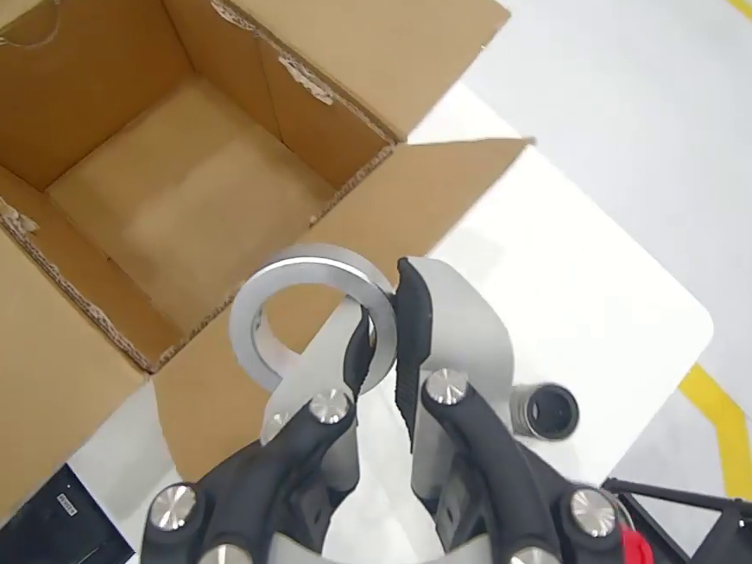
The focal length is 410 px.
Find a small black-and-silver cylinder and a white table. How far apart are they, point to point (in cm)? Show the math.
Small black-and-silver cylinder: at (546, 408), depth ≈ 35.7 cm
White table: at (618, 284), depth ≈ 46.2 cm
Difference in the image plane ≈ 16.5 cm
Depth difference = 46.2 − 35.7 = 10.5 cm
Straight-line distance = √(difference in the image plane² + depth difference²) = √(16.5² + 10.5²) = 19.6 cm
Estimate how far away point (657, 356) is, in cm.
44.4
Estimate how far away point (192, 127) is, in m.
0.456
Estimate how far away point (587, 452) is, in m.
0.413
